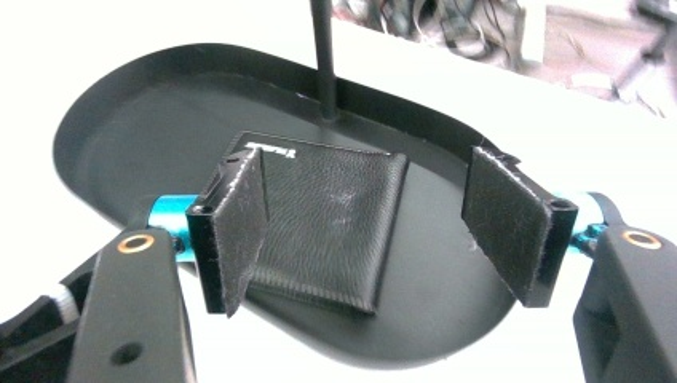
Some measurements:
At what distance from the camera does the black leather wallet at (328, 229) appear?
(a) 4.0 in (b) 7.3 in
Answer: b
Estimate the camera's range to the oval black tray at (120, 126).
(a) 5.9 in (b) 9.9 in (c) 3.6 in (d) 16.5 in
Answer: b
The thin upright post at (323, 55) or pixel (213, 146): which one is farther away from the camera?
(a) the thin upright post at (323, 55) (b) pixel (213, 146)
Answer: b
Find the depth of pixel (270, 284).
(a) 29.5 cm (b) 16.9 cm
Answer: b
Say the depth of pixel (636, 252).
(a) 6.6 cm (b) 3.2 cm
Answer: a
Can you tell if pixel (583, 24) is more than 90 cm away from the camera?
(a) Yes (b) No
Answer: a
